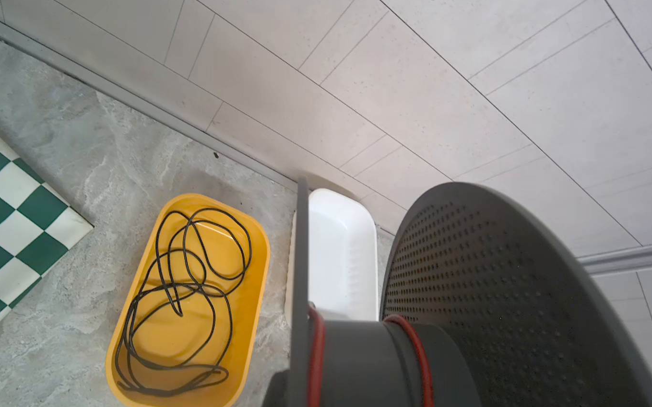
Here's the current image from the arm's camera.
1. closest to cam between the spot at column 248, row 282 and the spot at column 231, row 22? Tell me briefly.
The spot at column 231, row 22 is nearer.
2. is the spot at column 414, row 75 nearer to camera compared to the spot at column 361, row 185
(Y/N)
Y
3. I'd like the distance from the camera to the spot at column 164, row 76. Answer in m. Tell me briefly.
The depth is 0.468 metres.
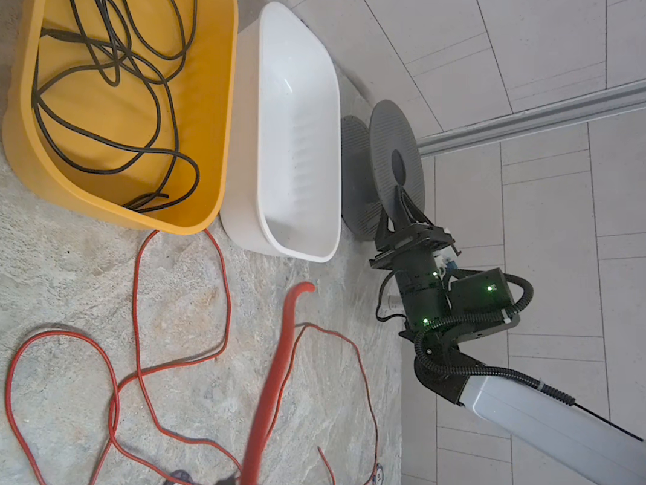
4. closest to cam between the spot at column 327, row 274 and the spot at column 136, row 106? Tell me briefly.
The spot at column 136, row 106 is nearer.
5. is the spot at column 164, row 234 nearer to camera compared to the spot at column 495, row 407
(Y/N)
Y
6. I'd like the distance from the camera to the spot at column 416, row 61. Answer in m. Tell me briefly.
The depth is 0.756 metres.
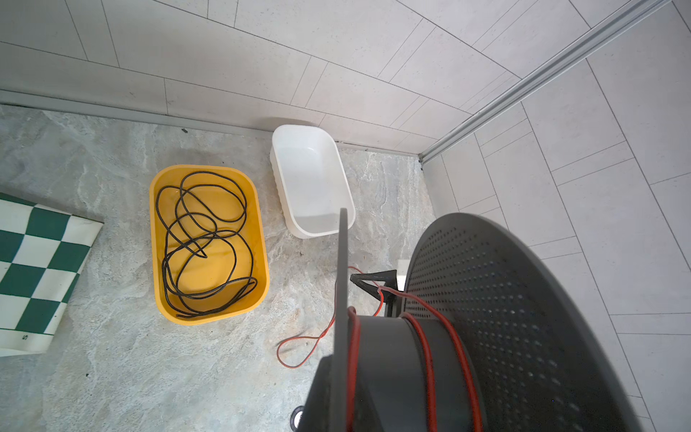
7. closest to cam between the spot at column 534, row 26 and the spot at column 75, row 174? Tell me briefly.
The spot at column 75, row 174 is nearer.
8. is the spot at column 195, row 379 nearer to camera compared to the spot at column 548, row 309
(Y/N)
N
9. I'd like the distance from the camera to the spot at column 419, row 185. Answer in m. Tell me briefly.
The depth is 0.826 metres.
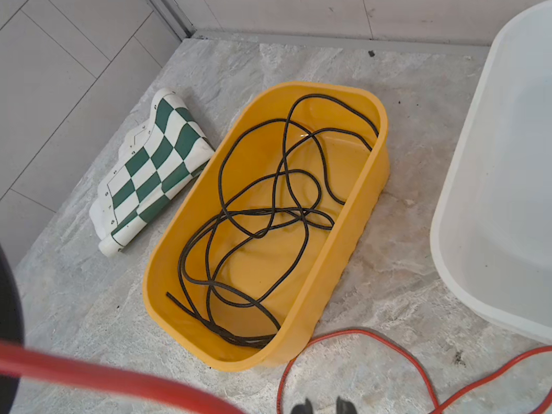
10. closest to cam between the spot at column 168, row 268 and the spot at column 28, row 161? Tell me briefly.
The spot at column 168, row 268 is nearer.
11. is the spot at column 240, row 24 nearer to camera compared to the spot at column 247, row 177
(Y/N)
N
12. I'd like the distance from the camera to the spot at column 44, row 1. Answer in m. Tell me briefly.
The depth is 0.581 metres.
